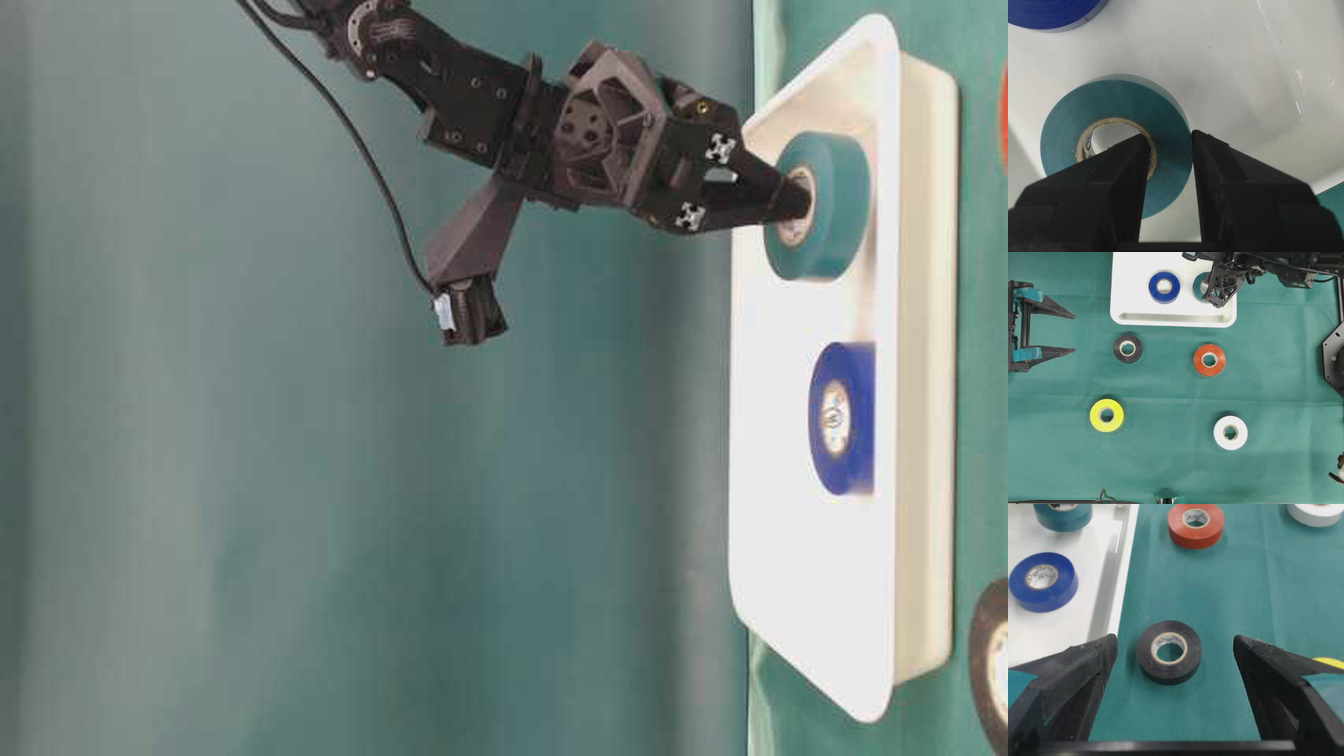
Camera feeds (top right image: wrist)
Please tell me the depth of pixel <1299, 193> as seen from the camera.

About 0.083 meters.

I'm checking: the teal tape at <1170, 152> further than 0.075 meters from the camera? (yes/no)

Yes.

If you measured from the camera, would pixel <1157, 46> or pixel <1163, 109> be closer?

Pixel <1163, 109>.

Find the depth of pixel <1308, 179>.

About 0.181 meters.

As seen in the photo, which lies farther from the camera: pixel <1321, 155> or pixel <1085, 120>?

Pixel <1321, 155>.

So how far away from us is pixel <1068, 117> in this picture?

About 0.134 meters.

